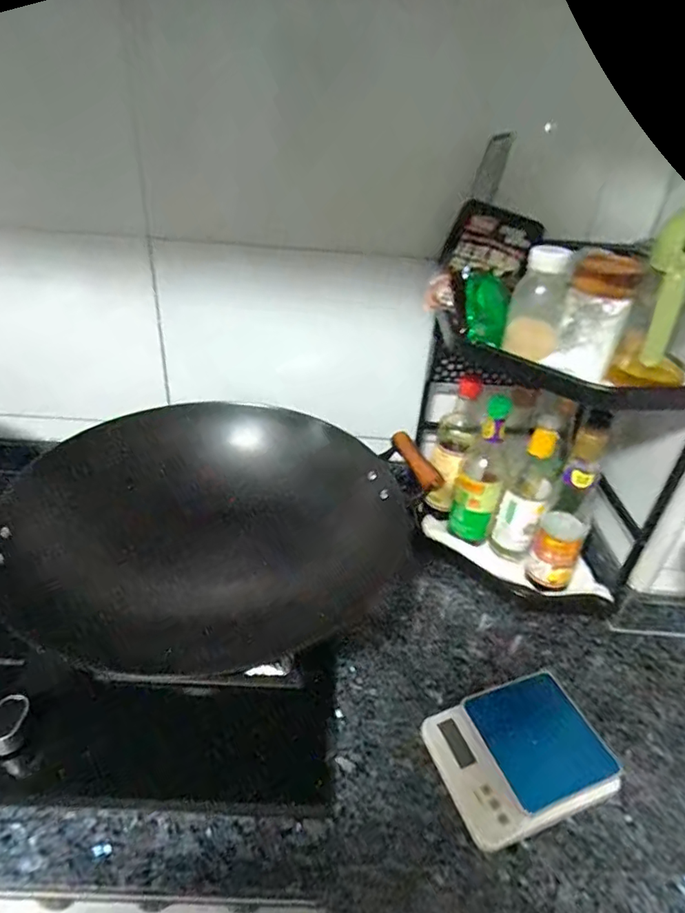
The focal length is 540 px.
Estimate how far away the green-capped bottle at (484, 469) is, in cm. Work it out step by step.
Edge pixels: (507, 396), (463, 540)
True size ≈ 22.3 cm
Apparent size = sqrt((507 - 463)^2 + (540 - 396)^2) = 151 px
Distance = focal length * true size / apparent size = 540 * 22.3 / 151 = 79.7 cm
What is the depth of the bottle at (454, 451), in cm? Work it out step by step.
Edge pixels: (478, 377), (429, 508)
True size ≈ 21.8 cm
Apparent size = sqrt((478 - 429)^2 + (508 - 377)^2) = 140 px
Distance = focal length * true size / apparent size = 540 * 21.8 / 140 = 84.1 cm
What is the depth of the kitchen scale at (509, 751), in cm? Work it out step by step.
Edge pixels: (449, 795), (590, 724)
True size ≈ 17.2 cm
Apparent size = sqrt((590 - 449)^2 + (795 - 724)^2) = 158 px
Distance = focal length * true size / apparent size = 540 * 17.2 / 158 = 58.8 cm
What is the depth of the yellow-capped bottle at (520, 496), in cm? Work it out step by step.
Edge pixels: (554, 419), (494, 551)
True size ≈ 21.4 cm
Apparent size = sqrt((554 - 494)^2 + (551 - 419)^2) = 145 px
Distance = focal length * true size / apparent size = 540 * 21.4 / 145 = 79.7 cm
